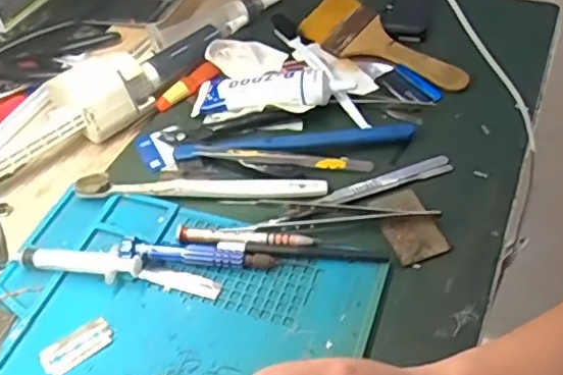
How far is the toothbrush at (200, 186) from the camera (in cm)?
44.9
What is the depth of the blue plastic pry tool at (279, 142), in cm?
47.4
